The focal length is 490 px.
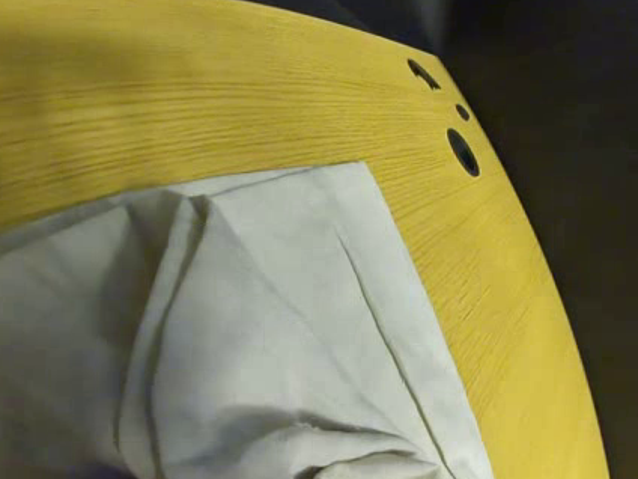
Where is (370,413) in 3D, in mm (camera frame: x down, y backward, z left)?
(77, -178, -21)

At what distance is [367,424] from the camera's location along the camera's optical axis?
0.568 ft

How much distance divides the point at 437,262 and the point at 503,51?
0.28 metres

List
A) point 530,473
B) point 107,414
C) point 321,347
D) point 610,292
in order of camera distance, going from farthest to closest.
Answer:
point 610,292, point 530,473, point 321,347, point 107,414

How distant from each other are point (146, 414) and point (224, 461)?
26mm

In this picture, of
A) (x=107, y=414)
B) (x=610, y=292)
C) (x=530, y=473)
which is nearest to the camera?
(x=107, y=414)

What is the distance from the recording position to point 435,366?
0.781 ft

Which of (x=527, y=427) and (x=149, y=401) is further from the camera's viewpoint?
(x=527, y=427)

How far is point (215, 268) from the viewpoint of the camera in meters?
0.15

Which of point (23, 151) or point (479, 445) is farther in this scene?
point (479, 445)

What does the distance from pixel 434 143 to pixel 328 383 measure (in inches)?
10.37

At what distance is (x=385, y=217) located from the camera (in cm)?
26.4

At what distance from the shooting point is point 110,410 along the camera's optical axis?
0.358 feet

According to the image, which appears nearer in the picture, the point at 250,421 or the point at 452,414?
the point at 250,421

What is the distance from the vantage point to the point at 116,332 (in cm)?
12.0

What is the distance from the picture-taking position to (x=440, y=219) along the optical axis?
0.32m

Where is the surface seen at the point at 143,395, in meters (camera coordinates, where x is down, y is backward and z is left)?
(0.046, -0.114, 0.046)

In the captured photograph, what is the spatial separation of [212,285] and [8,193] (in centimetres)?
7.2

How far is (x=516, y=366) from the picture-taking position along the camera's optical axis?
1.091 feet

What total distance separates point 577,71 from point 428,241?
256 millimetres

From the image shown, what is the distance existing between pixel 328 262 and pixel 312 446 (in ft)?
0.30

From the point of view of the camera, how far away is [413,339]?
9.18 inches

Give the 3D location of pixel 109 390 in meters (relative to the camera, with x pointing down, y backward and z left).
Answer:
(0.044, -0.111, 0.055)
